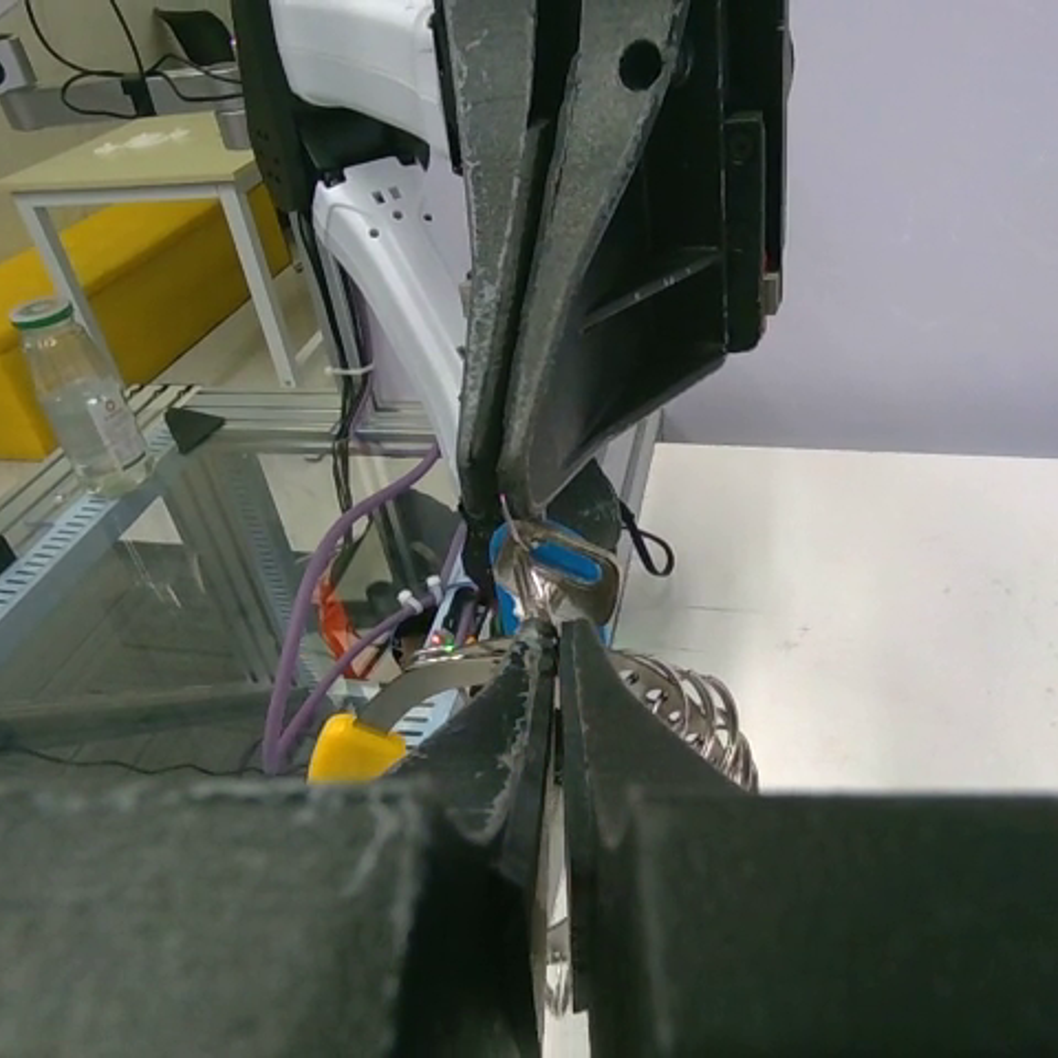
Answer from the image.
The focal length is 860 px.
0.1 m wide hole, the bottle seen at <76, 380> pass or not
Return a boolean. true
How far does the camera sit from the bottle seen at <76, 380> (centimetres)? 70.7 cm
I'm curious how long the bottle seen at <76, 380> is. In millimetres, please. 168 mm
